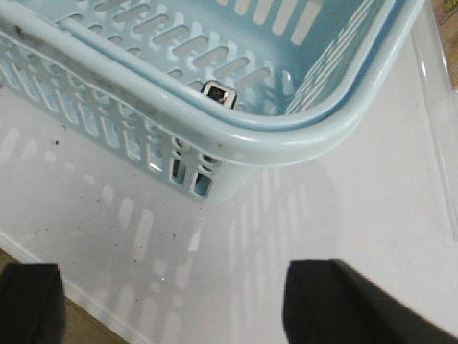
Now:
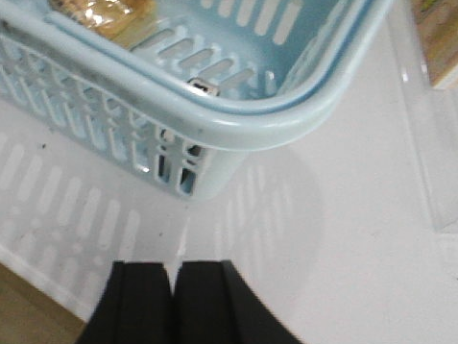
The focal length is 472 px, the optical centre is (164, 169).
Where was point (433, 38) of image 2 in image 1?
[456, 41]
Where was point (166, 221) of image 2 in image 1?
[178, 221]
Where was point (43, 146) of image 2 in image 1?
[56, 143]
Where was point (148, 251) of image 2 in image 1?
[161, 251]
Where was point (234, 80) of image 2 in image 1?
[250, 79]
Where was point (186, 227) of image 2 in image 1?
[199, 228]
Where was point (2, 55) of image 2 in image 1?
[15, 54]
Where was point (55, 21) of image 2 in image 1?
[70, 28]
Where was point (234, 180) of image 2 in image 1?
[248, 180]
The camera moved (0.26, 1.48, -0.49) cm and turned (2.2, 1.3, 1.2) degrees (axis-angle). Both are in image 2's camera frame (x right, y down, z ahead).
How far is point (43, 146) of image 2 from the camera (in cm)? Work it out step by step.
Match in image 1: (56, 143)
Lens distortion: small
With the camera's turn undone = (56, 143) rotated by (-2.2, -1.3, -1.2) degrees = (44, 163)
Shift in y = 163 - 146 = 17 px
Pixels from centre = 163 - 169 = -6 px
Depth = (focal length × move down - pixels from centre × move ahead) / shift = (472 × 1.48 - (-6) × (-0.49)) / 17 = (698.56 - 2.94) / 17 = 695.62 / 17 = 40.9 cm
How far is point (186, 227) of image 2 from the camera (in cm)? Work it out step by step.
Match in image 1: (199, 228)
Lens distortion: small
With the camera's turn undone = (199, 228) rotated by (-2.2, -1.3, -1.2) degrees = (190, 246)
Shift in y = 246 - 227 = 19 px
Pixels from centre = 246 - 169 = 77 px
Depth = (focal length × move down - pixels from centre × move ahead) / shift = (472 × 1.48 - 77 × (-0.49)) / 19 = (698.56 - (-37.73)) / 19 = 736.29 / 19 = 38.8 cm
